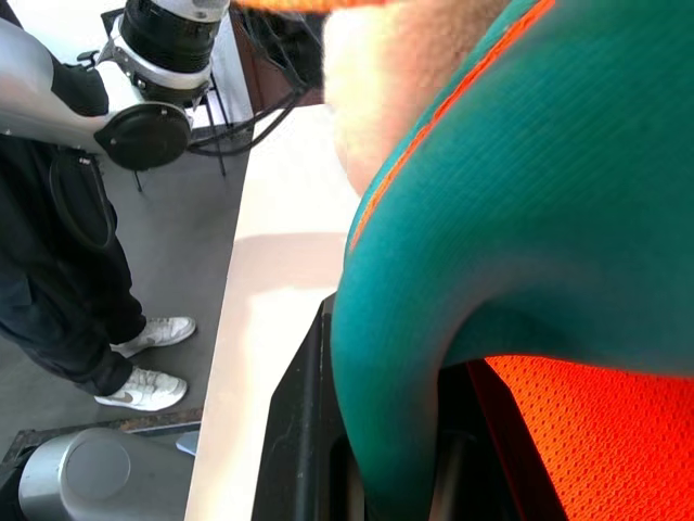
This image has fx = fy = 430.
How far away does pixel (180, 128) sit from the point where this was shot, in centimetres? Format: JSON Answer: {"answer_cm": 32.0}
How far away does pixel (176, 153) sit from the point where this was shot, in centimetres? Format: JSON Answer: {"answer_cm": 33.2}
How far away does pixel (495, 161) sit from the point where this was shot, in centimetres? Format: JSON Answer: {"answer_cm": 5.2}
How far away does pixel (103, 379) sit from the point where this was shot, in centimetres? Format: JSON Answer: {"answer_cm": 101.5}
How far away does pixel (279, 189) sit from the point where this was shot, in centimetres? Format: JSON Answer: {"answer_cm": 50.7}
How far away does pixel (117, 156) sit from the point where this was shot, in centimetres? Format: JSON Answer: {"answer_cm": 30.9}
